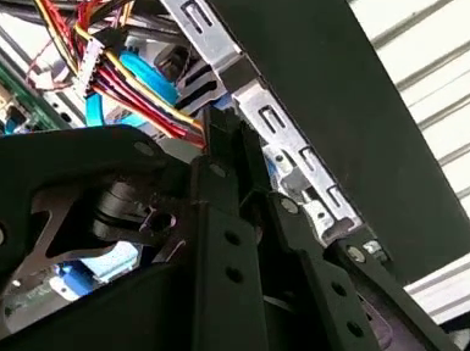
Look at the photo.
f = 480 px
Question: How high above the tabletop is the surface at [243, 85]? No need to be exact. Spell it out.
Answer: one hundred sixty-six millimetres

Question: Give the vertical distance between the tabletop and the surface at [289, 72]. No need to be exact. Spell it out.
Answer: one hundred seventy-two millimetres

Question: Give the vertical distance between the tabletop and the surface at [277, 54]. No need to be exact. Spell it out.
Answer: one hundred seventy-two millimetres

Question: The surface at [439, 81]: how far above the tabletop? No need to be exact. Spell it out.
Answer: zero millimetres

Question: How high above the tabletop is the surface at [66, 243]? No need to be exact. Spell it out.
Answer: two hundred forty-seven millimetres

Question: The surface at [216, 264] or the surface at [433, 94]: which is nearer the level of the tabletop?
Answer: the surface at [433, 94]

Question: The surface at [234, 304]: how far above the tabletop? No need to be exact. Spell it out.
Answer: two hundred seventy-six millimetres

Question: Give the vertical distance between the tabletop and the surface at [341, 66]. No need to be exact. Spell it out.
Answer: one hundred seventy-three millimetres

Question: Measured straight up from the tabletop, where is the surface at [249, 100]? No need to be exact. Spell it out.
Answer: one hundred sixty-six millimetres

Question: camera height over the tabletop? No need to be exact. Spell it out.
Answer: three hundred thirty-two millimetres

